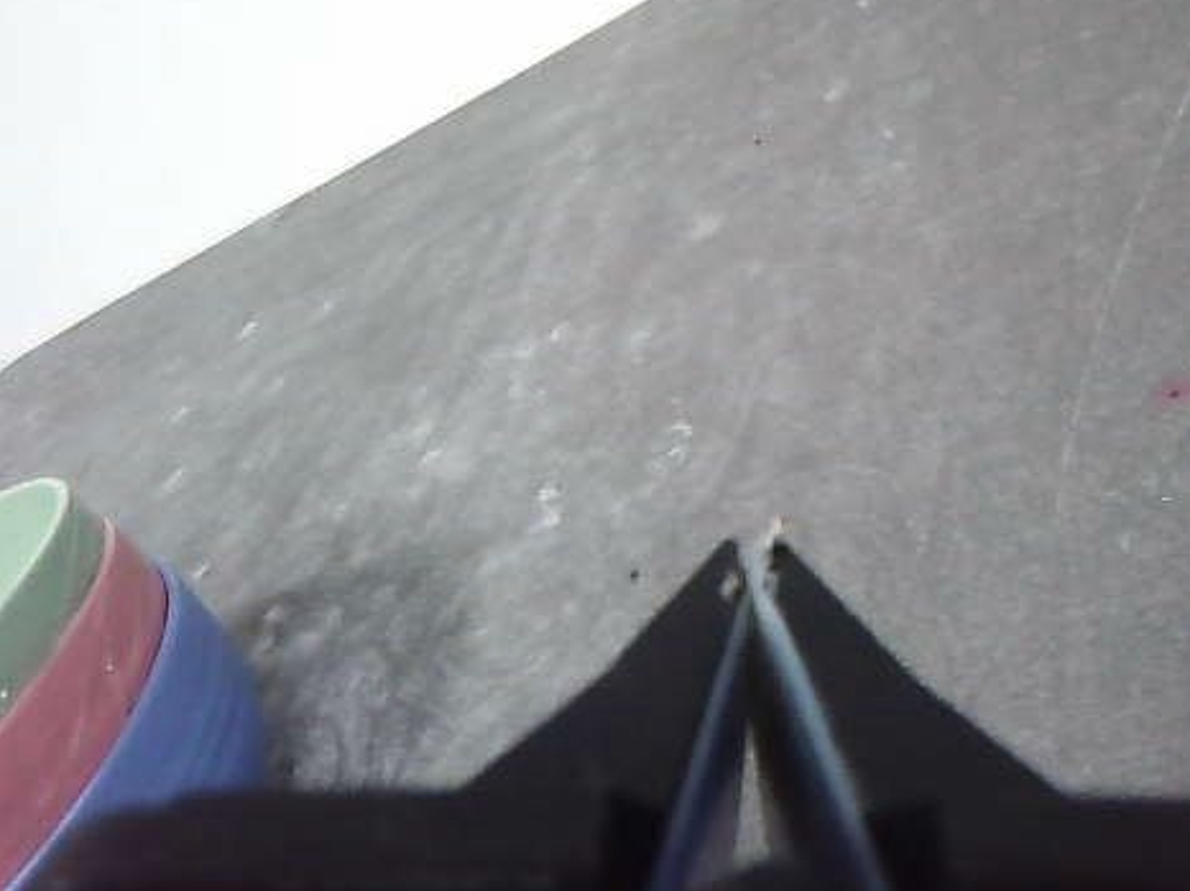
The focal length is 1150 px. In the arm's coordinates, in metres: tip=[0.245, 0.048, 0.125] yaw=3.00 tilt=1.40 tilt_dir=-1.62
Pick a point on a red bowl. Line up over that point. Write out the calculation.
Red bowl: pixel (44, 739)
Going straight down, the gripper lands: below the image
Gap right in the image ≈ -0.195 m
Gap up in the image ≈ 0.071 m
Image right, in the arm's axes = (cos(yaw), sin(yaw)) = (cos(3.00), sin(3.00)) = (-0.990, 0.141)
Image up, in the arm's axes = (-sin(yaw), cos(yaw)) = (-0.141, -0.990)
Move = gap right × image right + gap up × image up = -0.195 × (-0.990, 0.141) + 0.071 × (-0.141, -0.990) = (0.183, -0.098) m
Target = tip + move = (0.245, 0.048) + (0.183, -0.098) = (0.428, -0.050) m
Length of the move = √(0.183² + (-0.098)²) = 0.208 m
Lined up before moving (within 0.02 m)? 0.208 ≥ 0.02, so no
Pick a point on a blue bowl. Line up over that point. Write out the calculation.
Blue bowl: pixel (185, 718)
Going straight down, the gripper lands: below the image
Gap right in the image ≈ -0.190 m
Gap up in the image ≈ 0.094 m
Image right, in the arm's axes = (cos(yaw), sin(yaw)) = (cos(3.00), sin(3.00)) = (-0.990, 0.141)
Image up, in the arm's axes = (-sin(yaw), cos(yaw)) = (-0.141, -0.990)
Move = gap right × image right + gap up × image up = -0.190 × (-0.990, 0.141) + 0.094 × (-0.141, -0.990) = (0.175, -0.120) m
Target = tip + move = (0.245, 0.048) + (0.175, -0.120) = (0.420, -0.072) m
Length of the move = √(0.175² + (-0.120)²) = 0.212 m
Lined up before moving (within 0.02 m)? 0.212 ≥ 0.02, so no
